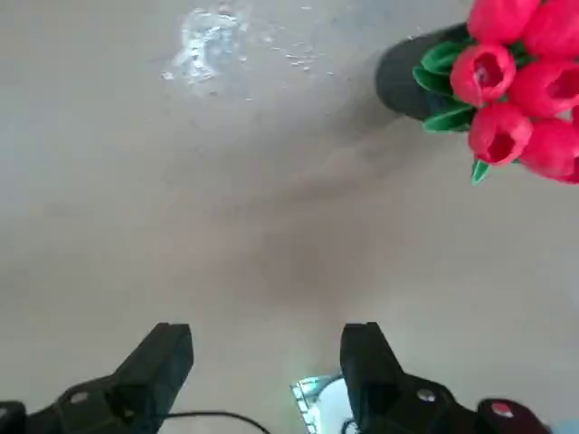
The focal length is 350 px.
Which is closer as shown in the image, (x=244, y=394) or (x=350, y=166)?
(x=350, y=166)

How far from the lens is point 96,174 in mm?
529

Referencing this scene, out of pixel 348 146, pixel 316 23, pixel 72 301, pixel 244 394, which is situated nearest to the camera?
pixel 316 23

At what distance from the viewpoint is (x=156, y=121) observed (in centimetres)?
50.1

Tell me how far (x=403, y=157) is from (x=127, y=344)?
1.936ft

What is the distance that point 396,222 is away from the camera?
0.57m

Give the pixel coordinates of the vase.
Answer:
(407,78)

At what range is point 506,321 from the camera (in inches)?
25.47

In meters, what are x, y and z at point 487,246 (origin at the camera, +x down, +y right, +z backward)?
(0.043, 0.329, -0.587)

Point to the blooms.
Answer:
(515, 86)

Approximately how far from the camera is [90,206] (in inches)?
21.55

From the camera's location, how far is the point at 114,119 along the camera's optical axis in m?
0.50

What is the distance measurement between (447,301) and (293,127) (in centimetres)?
41.3

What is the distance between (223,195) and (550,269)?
1.889 ft

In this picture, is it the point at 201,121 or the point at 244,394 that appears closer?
the point at 201,121

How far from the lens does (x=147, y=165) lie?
52.5 centimetres

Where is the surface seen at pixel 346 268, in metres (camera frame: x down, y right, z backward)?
(0.082, 0.092, -0.598)

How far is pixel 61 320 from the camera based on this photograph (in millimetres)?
627

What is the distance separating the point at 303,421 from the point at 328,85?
66.1 centimetres
